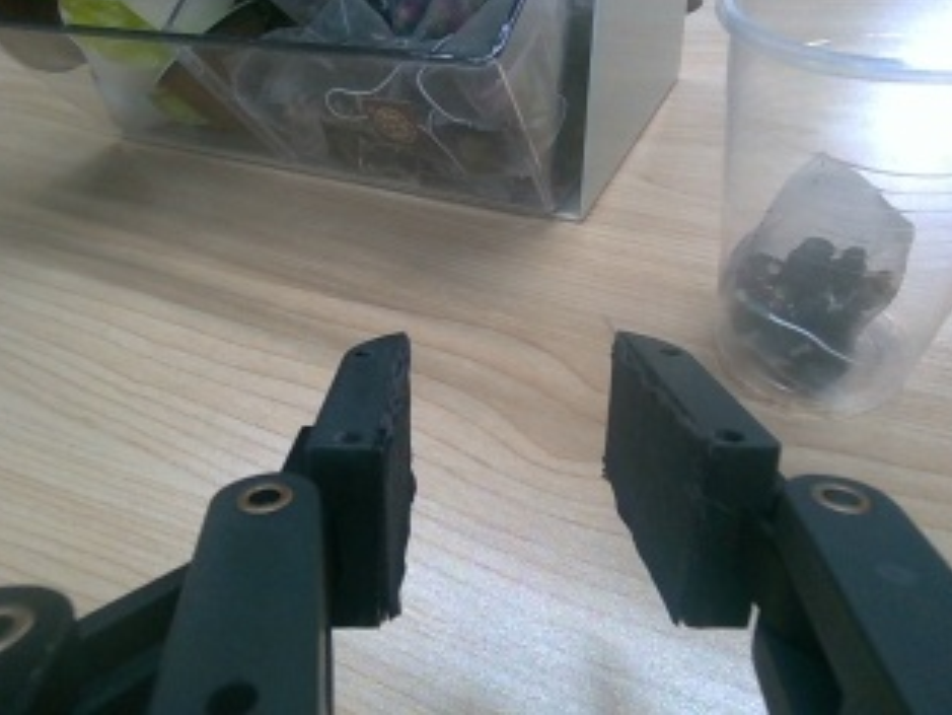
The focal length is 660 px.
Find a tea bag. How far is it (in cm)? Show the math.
Pixel: (813, 278)
Opposite edges: (757, 229), (873, 319)
Size in the image = √((873 - 757)² + (319 - 229)²) = 147 px
Actual size ≈ 3.3 cm
Depth = focal length × actual size / size in the image = 660 × 3.3 / 147 = 14.8 cm
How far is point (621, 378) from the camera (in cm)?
10.3
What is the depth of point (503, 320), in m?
0.211
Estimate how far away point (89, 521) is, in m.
0.178
